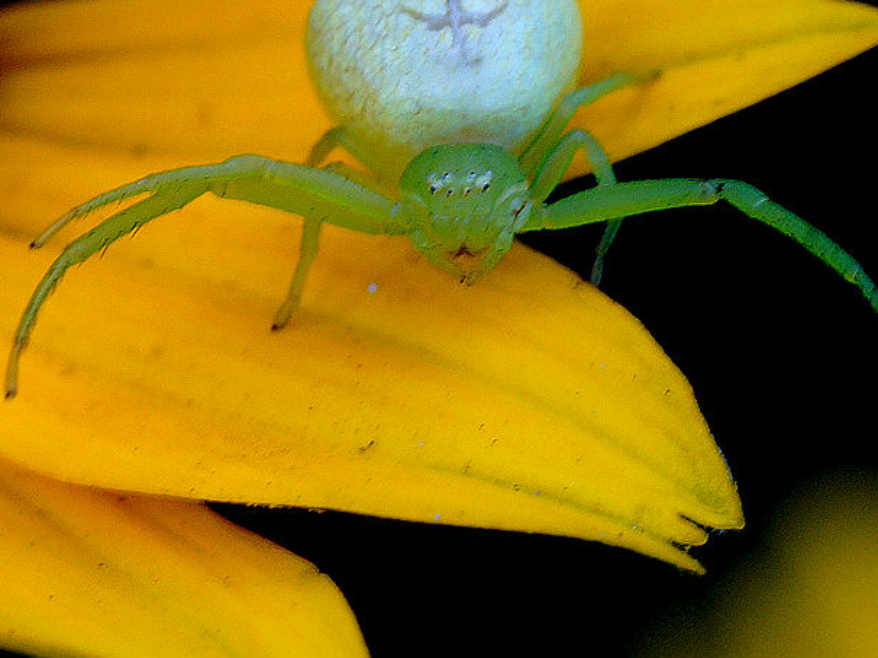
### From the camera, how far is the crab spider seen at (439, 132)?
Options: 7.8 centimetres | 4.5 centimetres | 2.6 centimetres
4.5 centimetres

